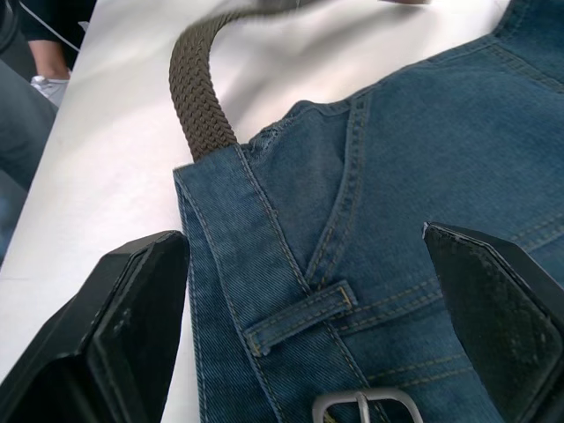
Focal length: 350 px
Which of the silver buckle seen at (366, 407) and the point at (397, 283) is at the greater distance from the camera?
point at (397, 283)
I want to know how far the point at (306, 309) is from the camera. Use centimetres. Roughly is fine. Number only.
13
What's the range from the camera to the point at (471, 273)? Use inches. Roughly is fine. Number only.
3
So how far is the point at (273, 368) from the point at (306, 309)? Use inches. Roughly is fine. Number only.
1
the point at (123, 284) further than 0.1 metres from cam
Nope.
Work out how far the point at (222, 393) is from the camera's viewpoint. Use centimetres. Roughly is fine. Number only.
12
